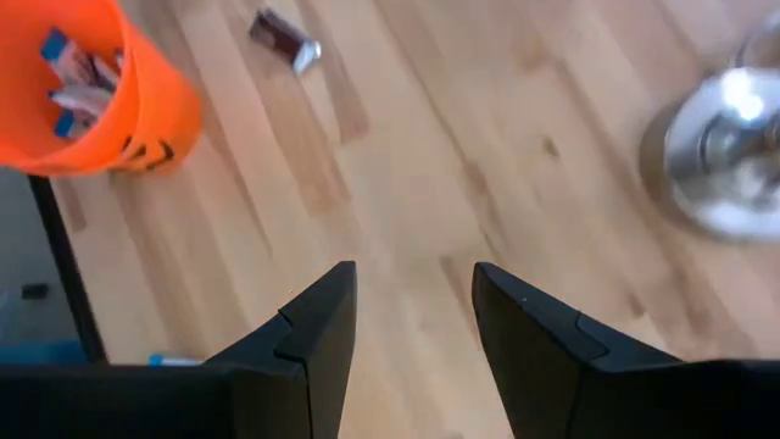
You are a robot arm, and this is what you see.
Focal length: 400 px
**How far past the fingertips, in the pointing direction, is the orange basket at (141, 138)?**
214 millimetres

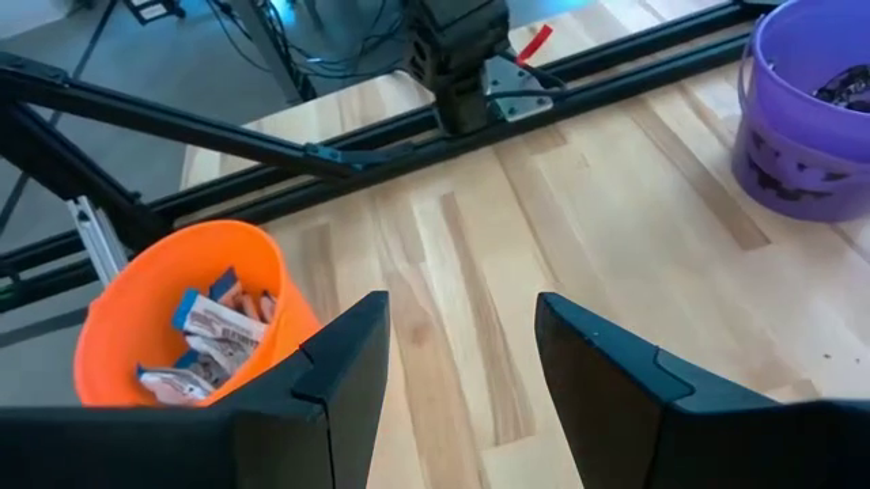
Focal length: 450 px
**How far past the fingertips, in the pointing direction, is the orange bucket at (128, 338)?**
175 millimetres

